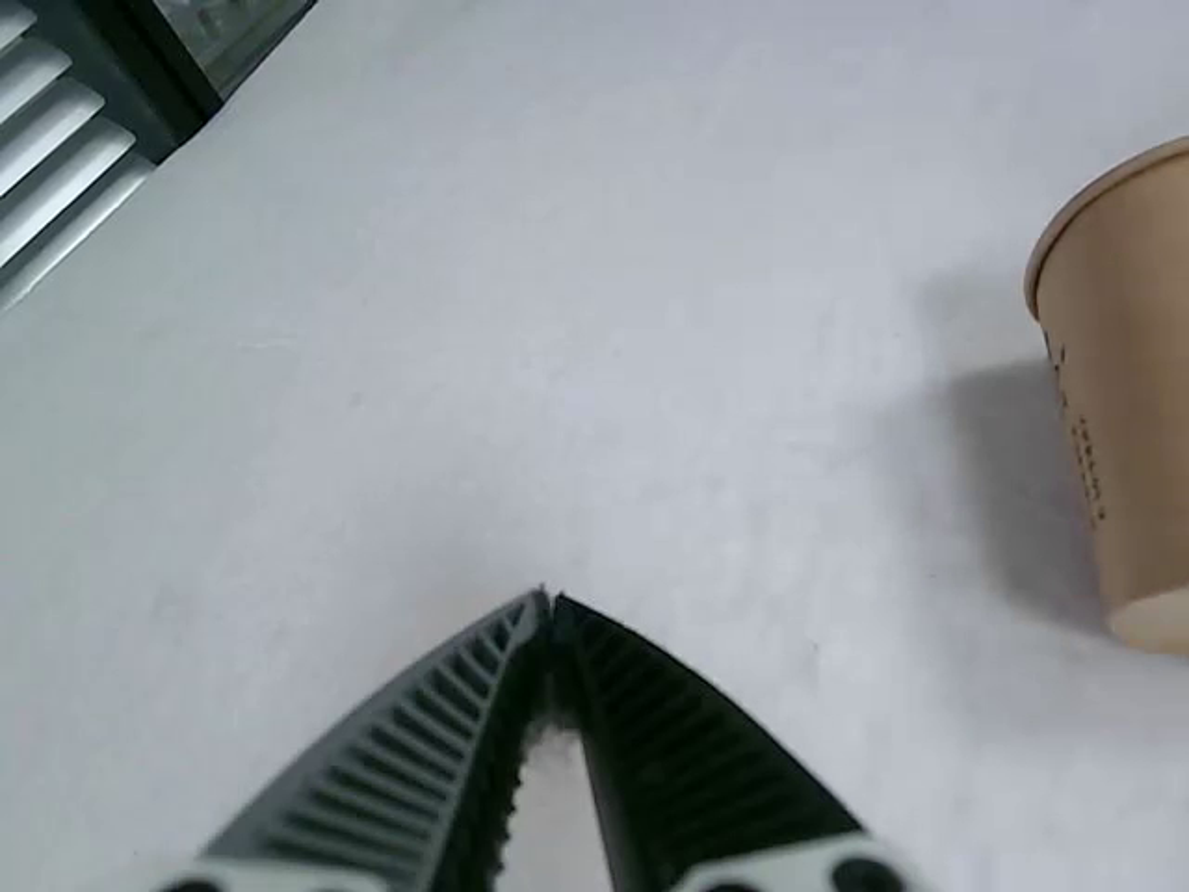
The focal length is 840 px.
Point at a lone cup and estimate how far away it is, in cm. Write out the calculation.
Pixel: (1124, 391)
Edges: (1106, 173), (1106, 610)
Span in pixels = 610 - 173 = 437 px
Physical span ≈ 8.0 cm
Depth = focal length × physical span / span in pixels = 840 × 8.0 / 437 = 15.4 cm
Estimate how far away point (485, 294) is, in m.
0.254
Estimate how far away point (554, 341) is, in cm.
23.8
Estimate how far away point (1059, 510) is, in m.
0.181
